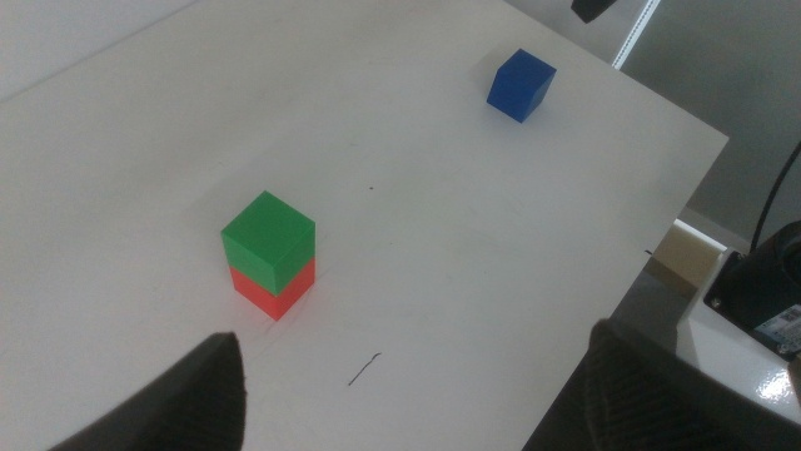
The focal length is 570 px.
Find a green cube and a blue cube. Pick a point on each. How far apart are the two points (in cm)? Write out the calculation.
Green cube: at (268, 236), depth: about 42.1 cm
Blue cube: at (523, 75), depth: about 63.3 cm
Offset across the image: about 29.2 cm
Depth offset = 63.3 - 42.1 = 21.2 cm
Distance = sqrt(offset across the image^2 + depth offset^2) = sqrt(29.2^2 + 21.2^2) = 36.1 cm
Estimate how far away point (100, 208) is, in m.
0.56
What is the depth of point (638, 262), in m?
0.57
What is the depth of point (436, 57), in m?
0.71
